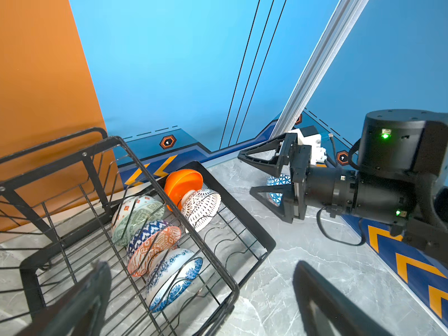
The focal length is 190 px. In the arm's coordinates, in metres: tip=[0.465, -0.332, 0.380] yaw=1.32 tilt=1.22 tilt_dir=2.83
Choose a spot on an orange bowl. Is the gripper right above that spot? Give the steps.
Orange bowl: pixel (184, 183)
Where the gripper would land: (172, 332)
Error right in the image: about -0.003 m
Error up in the image: about 0.253 m
Image right, in the arm's axes = (cos(yaw), sin(yaw)) = (cos(1.32), sin(1.32)) = (0.248, 0.969)
Image up, in the arm's axes = (-sin(yaw), cos(yaw)) = (-0.969, 0.248)
Move = error right * image right + error up * image up = -0.003 * (0.248, 0.969) + 0.253 * (-0.969, 0.248) = (-0.246, 0.060) m
New position = tip + move = (0.465, -0.332) + (-0.246, 0.060) = (0.219, -0.272) m
Distance to move = sqrt((-0.246)^2 + 0.060^2) = 0.253 m
Lined up (within 0.02 m)? 0.253 >= 0.02, so no
